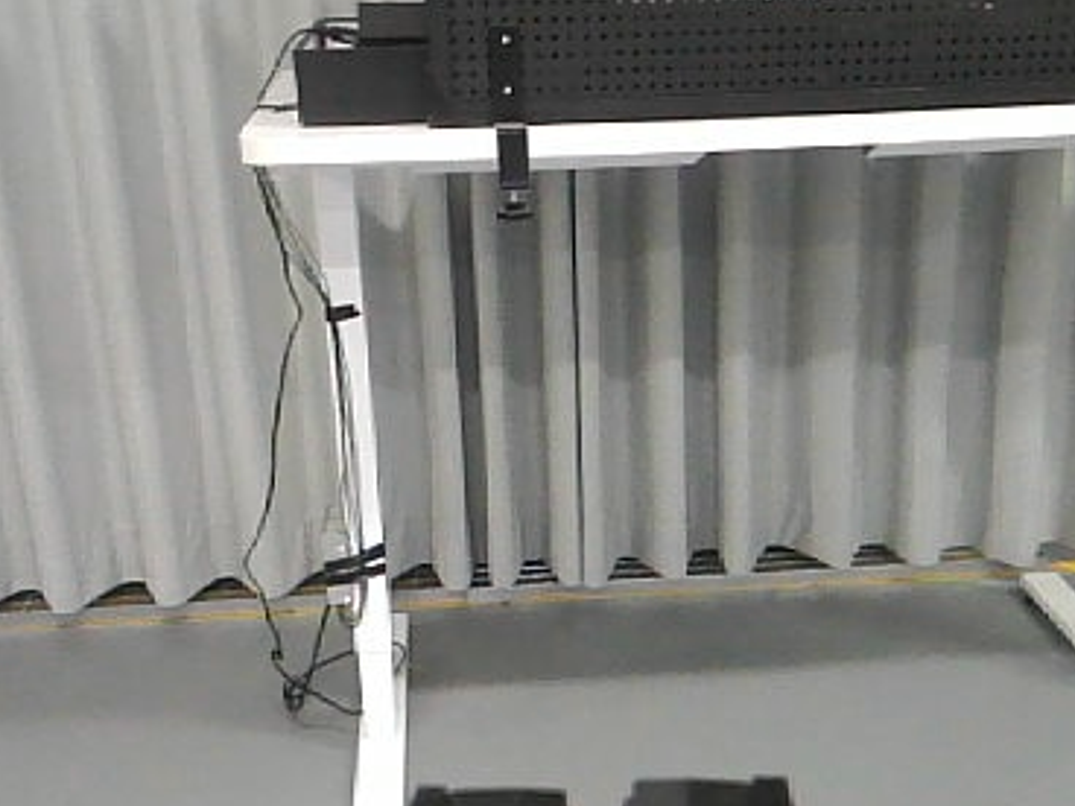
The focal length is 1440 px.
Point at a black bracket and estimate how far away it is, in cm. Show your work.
Location: (503, 39)
Opposite edges: (504, 27), (516, 219)
Size in the image = √((516 - 504)² + (219 - 27)²) = 192 px
Actual size ≈ 17.7 cm
Depth = focal length · actual size / size in the image = 1440 · 17.7 / 192 = 132.8 cm
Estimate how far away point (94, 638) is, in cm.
223.4
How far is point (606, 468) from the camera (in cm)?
228.1
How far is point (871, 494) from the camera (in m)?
2.376
